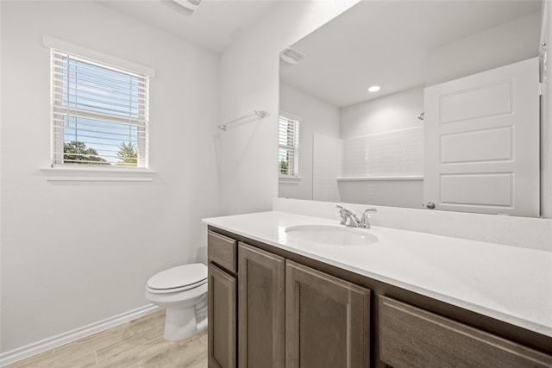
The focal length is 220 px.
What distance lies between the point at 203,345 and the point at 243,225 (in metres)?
1.09

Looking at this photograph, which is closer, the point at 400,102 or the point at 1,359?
the point at 400,102

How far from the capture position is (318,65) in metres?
1.45

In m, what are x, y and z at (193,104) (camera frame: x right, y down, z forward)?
(-0.85, -0.82, 2.25)

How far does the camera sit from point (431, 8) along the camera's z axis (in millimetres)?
982

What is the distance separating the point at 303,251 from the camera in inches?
30.5

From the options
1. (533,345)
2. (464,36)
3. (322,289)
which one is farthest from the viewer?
(464,36)

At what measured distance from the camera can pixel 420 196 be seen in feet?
3.39

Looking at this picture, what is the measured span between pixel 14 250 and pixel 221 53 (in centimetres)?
239

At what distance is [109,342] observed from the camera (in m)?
1.61

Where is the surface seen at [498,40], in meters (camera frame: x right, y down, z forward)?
(0.84, -0.54, 0.83)

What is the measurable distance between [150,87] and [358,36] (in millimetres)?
1775

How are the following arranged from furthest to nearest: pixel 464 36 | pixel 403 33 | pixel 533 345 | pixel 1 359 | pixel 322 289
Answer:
pixel 1 359 > pixel 403 33 > pixel 464 36 > pixel 322 289 > pixel 533 345

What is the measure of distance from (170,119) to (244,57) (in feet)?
3.03

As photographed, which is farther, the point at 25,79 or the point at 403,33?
the point at 25,79

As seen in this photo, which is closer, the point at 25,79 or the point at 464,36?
the point at 464,36

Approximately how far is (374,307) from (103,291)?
2.10 m

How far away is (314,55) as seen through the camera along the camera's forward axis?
1.47 meters

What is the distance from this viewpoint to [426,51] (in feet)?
3.26

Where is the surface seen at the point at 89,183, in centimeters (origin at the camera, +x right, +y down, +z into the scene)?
(-146, -1, 170)

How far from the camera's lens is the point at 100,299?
176cm

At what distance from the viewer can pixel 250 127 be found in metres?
2.01

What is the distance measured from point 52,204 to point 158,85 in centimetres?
127
